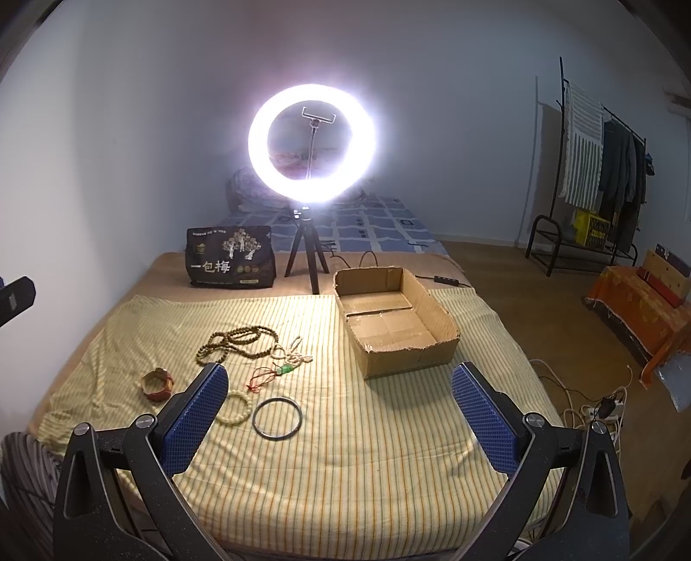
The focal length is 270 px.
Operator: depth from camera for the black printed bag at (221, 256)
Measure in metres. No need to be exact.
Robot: 0.60
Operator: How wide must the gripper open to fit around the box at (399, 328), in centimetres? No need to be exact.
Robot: 18
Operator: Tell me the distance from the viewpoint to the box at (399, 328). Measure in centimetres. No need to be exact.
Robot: 50
